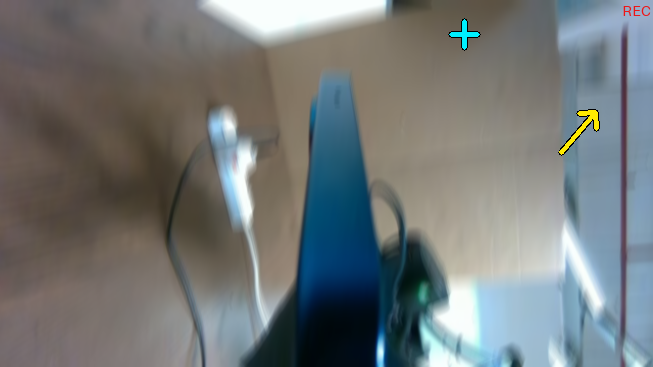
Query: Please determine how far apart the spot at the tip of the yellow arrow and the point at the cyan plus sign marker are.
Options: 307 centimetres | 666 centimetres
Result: 307 centimetres
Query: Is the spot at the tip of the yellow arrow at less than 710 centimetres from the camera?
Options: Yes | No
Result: Yes
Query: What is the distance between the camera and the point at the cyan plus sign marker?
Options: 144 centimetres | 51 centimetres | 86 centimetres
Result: 86 centimetres
